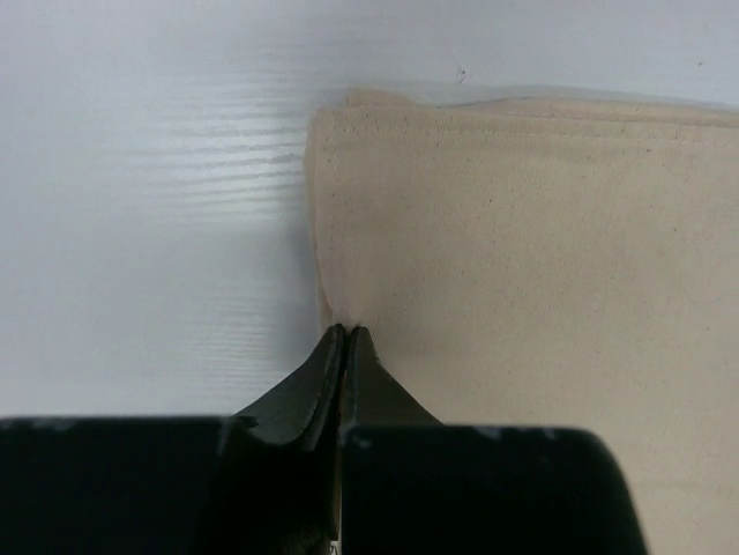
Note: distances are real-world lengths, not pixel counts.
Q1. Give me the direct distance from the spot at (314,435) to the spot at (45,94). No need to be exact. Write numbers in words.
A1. Fourteen centimetres

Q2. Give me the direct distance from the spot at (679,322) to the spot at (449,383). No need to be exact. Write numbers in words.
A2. Eight centimetres

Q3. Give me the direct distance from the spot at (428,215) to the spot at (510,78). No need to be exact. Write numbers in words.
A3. Five centimetres

